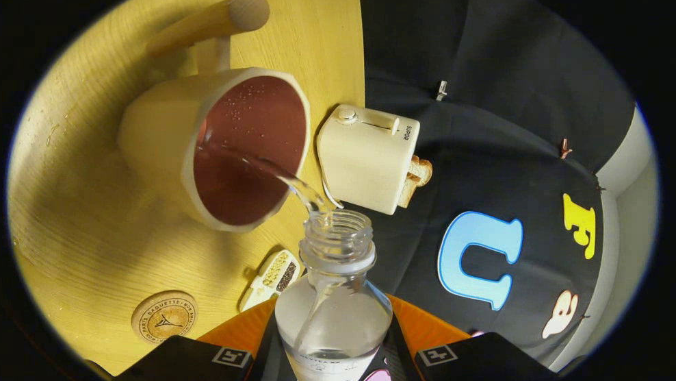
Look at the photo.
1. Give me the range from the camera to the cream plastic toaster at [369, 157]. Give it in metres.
~0.347 m
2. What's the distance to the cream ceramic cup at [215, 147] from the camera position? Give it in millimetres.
~134 mm
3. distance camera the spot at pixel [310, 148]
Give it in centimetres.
~37.7 cm
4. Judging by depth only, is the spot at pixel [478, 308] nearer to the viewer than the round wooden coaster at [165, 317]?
Nope
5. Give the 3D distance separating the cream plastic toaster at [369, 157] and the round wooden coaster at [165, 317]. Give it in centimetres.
~37.7 cm
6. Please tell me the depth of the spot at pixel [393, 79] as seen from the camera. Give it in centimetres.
~88.4 cm
